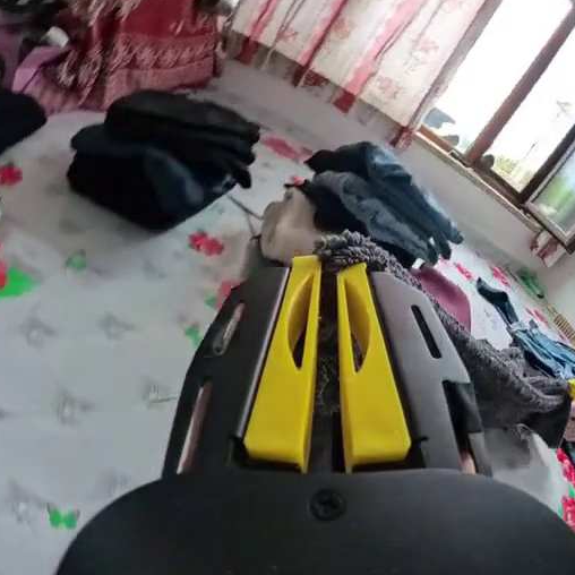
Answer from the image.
<question>Depth of the surface at (101, 384) from the viewer?</question>
<answer>0.41 meters</answer>
<question>Given the surface at (252, 53) and the surface at (251, 132), return the one closer to the camera.</question>
<answer>the surface at (251, 132)</answer>
<question>What's the range from the camera to the surface at (463, 79)?</question>
<answer>1.63 meters</answer>
